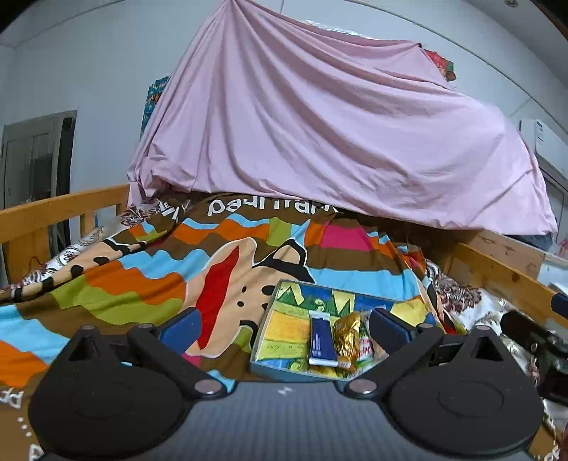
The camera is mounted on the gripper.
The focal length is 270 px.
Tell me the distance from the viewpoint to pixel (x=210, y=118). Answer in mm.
868 millimetres
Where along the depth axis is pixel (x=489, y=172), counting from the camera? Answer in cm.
63.8 centimetres
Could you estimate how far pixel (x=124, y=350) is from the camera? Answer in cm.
8.2 centimetres
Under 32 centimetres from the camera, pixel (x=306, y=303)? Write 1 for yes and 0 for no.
0
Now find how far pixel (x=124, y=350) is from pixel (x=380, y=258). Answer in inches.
25.5 inches
